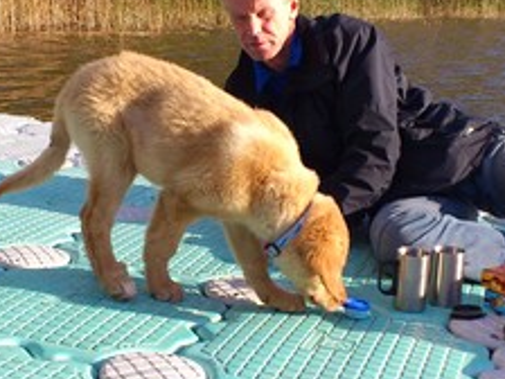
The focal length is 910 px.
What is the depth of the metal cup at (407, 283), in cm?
292.2
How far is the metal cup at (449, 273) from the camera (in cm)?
297.5
